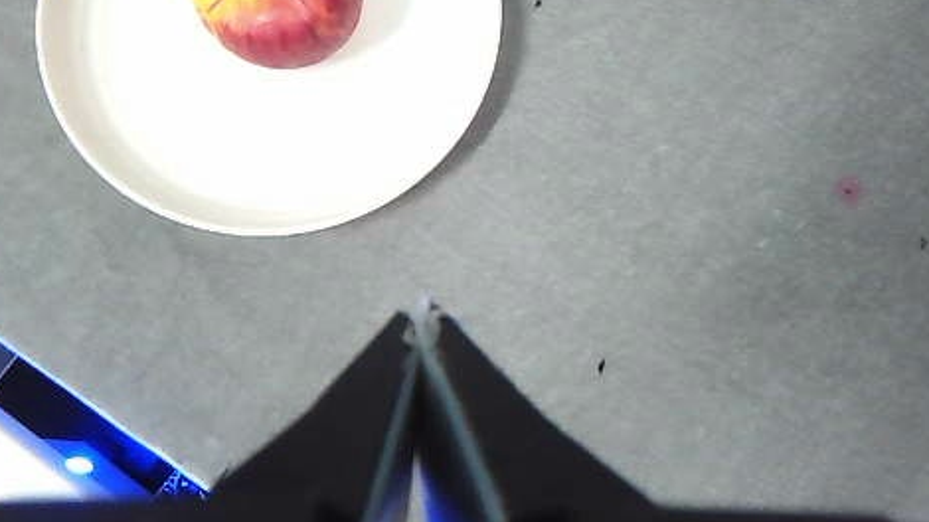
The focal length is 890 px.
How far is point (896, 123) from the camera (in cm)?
39.9
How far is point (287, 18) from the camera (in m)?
0.352
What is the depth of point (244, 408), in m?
0.373
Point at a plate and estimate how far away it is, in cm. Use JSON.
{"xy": [214, 141], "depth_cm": 39.1}
